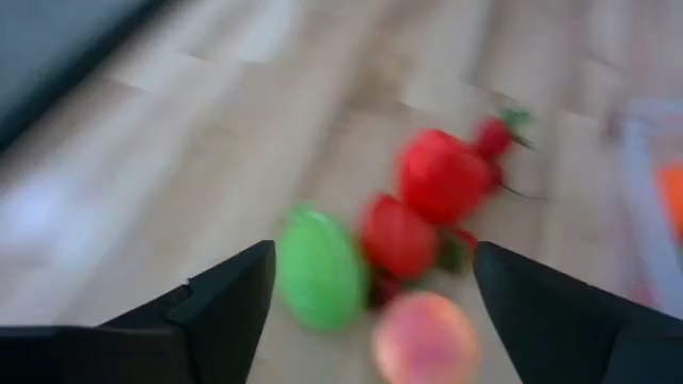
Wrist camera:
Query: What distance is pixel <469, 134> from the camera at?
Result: 11.0 in
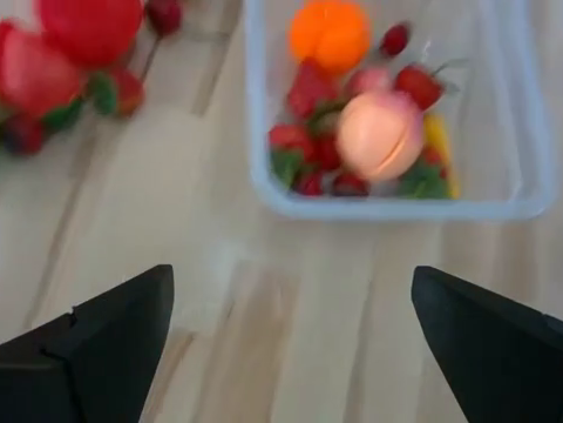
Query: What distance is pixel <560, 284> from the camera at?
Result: 11.3 in
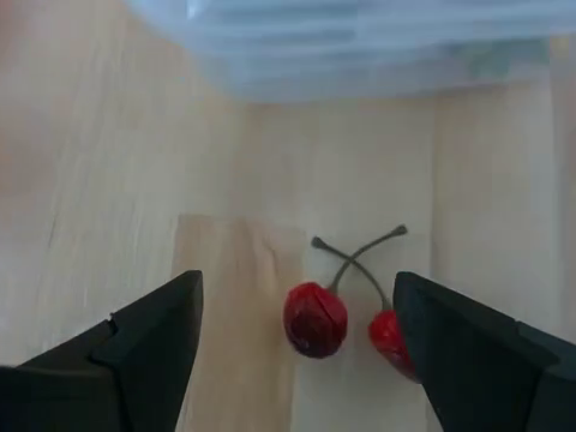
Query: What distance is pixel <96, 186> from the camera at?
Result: 5.1 in
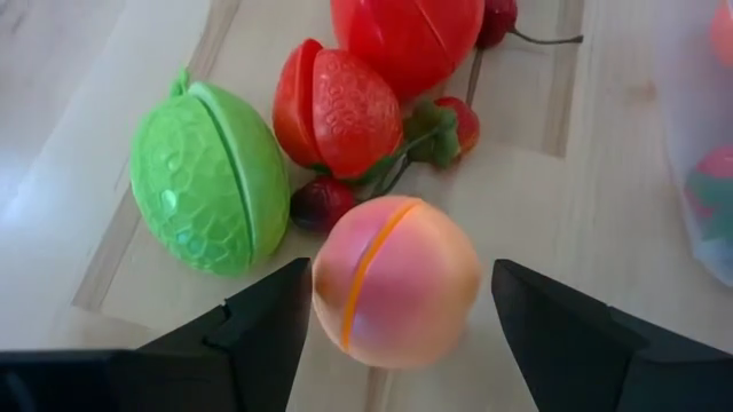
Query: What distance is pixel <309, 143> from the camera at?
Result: 4.9 in
